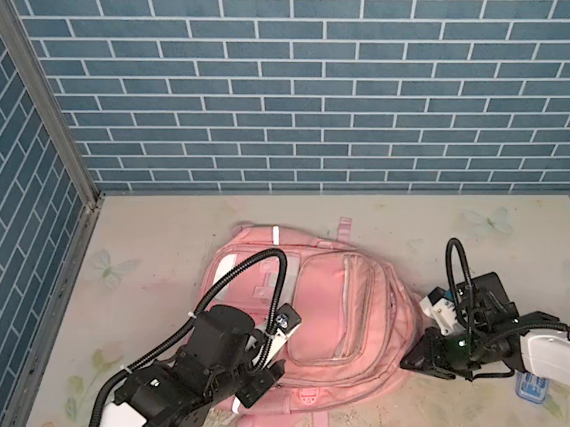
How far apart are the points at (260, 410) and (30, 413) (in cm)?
40.5
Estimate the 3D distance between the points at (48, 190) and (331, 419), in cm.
74.7
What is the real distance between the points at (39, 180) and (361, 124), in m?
0.68
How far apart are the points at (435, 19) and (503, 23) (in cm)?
12.6
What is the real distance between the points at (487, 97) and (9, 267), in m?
0.98
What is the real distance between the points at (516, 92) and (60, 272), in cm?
104.5
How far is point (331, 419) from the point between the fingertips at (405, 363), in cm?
15.9
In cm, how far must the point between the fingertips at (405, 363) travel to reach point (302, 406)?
19.0
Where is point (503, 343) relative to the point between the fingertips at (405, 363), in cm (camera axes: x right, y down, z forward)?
9.2, -7.7, -21.5
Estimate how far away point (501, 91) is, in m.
1.06
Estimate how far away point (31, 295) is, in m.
1.03
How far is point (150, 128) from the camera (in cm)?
112.3
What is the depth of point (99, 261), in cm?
111.4
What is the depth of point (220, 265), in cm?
103.4
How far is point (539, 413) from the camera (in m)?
0.90
